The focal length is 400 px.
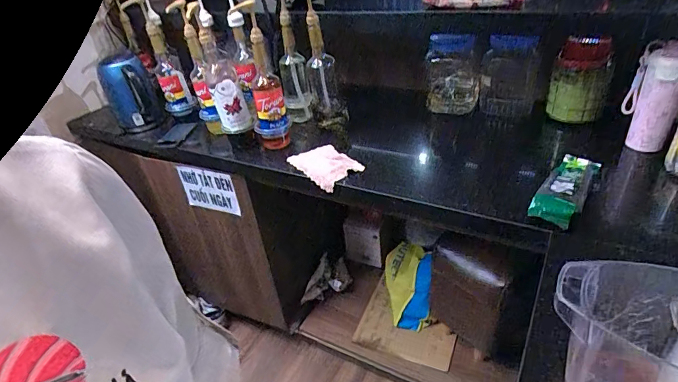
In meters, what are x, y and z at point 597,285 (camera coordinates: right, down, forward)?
(0.303, 0.111, 0.473)

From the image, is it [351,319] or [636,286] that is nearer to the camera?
[636,286]

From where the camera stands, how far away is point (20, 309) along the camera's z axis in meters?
0.167

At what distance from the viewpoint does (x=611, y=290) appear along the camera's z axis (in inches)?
18.74

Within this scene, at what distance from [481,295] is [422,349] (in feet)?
1.166

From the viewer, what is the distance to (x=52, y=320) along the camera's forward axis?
0.571ft

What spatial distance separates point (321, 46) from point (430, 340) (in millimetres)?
1037

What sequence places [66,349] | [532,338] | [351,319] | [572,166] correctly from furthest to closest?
[351,319] > [572,166] > [532,338] > [66,349]

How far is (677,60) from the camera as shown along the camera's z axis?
2.792 ft

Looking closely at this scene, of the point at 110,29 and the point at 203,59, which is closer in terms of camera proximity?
the point at 203,59

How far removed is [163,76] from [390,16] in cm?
69.1

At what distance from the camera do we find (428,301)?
1.346m

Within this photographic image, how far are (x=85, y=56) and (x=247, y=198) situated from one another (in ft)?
2.676

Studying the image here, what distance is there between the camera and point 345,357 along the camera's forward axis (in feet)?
4.832

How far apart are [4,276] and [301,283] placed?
1376 millimetres

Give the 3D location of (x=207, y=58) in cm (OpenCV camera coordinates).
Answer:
(-32.7, -33.1, 100.7)

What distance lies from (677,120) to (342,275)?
3.729 ft

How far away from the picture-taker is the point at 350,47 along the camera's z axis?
117.3 cm

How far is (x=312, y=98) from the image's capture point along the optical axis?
3.725ft

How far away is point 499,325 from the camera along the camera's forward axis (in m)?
1.194

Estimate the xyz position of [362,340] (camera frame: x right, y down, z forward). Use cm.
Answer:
(8.2, 52.7, 142.1)

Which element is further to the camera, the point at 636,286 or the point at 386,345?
the point at 386,345

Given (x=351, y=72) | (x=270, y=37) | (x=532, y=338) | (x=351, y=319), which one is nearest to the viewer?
(x=532, y=338)
